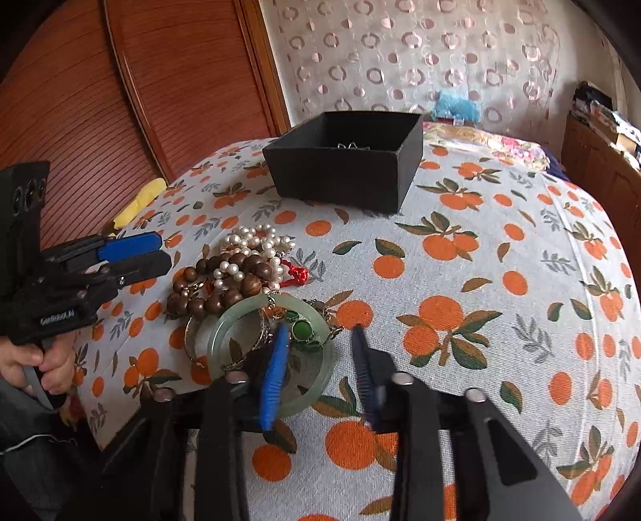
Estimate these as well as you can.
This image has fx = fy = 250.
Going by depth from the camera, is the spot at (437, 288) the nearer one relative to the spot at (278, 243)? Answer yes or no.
Yes
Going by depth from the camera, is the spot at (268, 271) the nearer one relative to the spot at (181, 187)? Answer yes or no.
Yes
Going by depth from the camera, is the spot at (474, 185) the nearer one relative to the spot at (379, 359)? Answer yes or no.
No
